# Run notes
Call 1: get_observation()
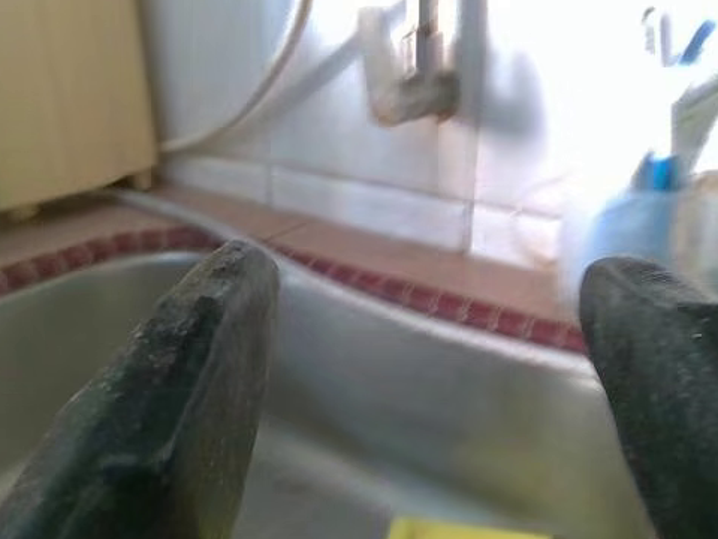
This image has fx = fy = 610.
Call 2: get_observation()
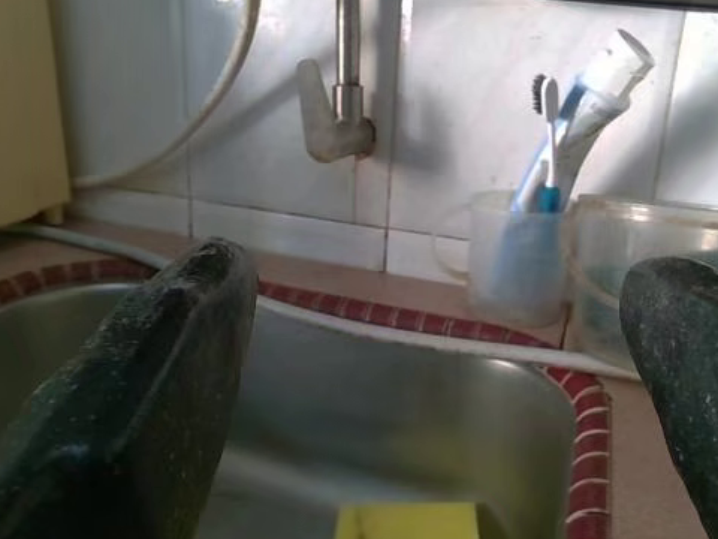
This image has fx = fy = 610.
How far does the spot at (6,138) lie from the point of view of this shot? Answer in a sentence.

I'd estimate 494 millimetres.

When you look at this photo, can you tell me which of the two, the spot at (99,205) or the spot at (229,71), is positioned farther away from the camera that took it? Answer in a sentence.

The spot at (99,205) is deeper.

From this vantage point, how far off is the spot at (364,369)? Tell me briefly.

Somewhere near 416 millimetres.

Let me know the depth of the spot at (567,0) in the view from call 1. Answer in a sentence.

It's about 332 millimetres away.

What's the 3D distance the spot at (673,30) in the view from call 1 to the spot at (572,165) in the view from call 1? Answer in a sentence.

They're about 133 millimetres apart.

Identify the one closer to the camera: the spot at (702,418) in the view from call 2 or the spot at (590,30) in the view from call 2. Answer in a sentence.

I'd say the spot at (702,418) in the view from call 2.

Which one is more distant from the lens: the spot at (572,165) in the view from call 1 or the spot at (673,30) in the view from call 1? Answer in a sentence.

The spot at (572,165) in the view from call 1 is the more distant one.

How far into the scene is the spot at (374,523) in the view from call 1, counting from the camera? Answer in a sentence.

It's 398 millimetres away.

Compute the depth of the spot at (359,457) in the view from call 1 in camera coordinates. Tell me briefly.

Approximately 419 millimetres.

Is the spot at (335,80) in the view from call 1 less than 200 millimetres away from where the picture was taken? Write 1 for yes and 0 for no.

0

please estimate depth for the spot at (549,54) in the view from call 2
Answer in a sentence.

It's about 398 millimetres away.

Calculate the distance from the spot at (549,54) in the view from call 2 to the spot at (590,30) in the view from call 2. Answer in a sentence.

I'd say 30 millimetres.

